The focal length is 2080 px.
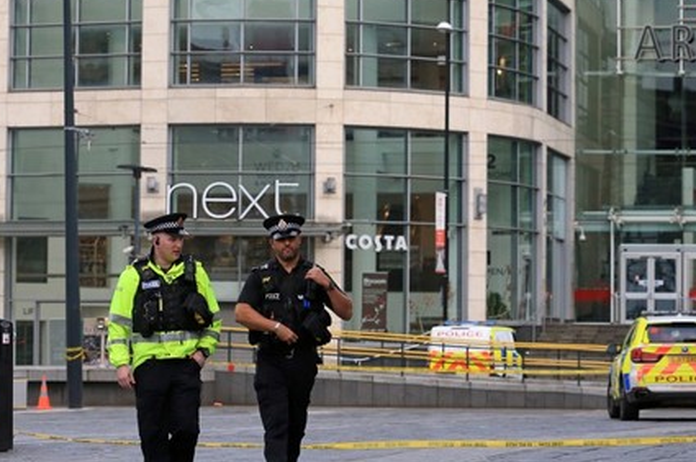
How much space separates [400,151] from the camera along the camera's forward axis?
51.8 metres

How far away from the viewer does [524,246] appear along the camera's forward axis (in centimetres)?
5522

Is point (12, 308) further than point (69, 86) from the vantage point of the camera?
Yes

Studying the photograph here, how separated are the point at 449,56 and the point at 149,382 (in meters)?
40.6

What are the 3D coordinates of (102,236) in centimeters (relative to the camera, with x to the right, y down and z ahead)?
(-606, 14, 5122)

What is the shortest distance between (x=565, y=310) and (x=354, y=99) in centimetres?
1181

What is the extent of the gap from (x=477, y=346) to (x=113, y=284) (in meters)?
12.4

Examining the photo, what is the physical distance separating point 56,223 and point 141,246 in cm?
251

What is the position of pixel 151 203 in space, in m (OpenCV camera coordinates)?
(-4.80, -0.66, 50.73)

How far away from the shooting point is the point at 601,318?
6004 centimetres

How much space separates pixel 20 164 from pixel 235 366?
12.4 meters

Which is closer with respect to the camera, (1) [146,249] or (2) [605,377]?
(2) [605,377]

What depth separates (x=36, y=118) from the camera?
5185 cm

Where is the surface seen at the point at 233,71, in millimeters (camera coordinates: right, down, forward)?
(-2808, -3910, 50919)

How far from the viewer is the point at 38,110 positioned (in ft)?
170

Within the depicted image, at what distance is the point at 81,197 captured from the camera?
51608mm

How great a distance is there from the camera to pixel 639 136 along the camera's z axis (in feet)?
202

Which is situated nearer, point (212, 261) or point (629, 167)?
point (212, 261)

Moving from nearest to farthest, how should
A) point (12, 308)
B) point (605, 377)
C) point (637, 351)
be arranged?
point (637, 351) < point (605, 377) < point (12, 308)

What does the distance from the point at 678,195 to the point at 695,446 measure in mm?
42754

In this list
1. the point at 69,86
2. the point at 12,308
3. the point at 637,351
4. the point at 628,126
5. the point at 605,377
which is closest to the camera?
the point at 637,351

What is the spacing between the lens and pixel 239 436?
79.8ft

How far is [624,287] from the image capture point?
60.6 meters
